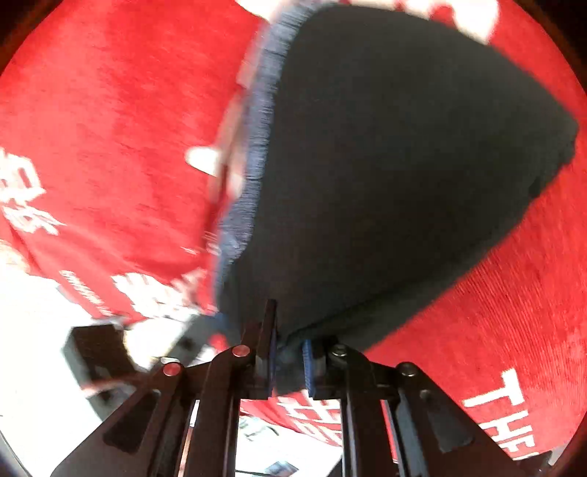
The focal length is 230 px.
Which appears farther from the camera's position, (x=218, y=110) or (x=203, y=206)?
(x=203, y=206)

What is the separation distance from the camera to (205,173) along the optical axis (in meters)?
0.289

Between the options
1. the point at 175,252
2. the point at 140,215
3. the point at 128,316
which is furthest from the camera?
the point at 128,316

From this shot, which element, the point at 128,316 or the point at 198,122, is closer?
the point at 198,122

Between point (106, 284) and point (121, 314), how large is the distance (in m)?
0.241

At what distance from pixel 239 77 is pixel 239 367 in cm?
25.1

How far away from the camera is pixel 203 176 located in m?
0.294

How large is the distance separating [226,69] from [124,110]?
13.8 cm

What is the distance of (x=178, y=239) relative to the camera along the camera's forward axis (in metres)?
0.427

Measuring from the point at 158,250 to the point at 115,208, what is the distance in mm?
158

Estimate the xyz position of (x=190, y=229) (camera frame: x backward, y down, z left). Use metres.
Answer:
(-0.407, -0.040, 0.189)

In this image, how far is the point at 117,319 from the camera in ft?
2.251

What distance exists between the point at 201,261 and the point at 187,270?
68 millimetres

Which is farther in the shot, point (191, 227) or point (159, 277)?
point (159, 277)

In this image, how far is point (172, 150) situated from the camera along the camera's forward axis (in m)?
0.247

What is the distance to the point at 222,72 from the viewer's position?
6.74 inches

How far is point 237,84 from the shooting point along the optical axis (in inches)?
7.47

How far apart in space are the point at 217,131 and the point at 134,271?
459 millimetres

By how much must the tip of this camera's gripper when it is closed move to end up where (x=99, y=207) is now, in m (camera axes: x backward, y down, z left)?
(-0.153, -0.110, 0.327)

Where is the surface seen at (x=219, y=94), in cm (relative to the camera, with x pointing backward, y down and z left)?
(-19.2, -16.7, 7.4)

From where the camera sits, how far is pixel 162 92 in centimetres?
17.8

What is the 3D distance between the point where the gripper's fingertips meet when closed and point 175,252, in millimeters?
434

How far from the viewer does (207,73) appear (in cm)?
17.0

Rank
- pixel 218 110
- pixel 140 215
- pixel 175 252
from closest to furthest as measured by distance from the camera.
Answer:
1. pixel 218 110
2. pixel 140 215
3. pixel 175 252

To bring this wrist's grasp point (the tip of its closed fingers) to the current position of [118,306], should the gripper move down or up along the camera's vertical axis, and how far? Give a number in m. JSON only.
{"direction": "down", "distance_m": 0.168}

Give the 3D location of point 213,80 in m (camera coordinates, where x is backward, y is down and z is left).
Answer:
(-0.178, -0.176, 0.078)
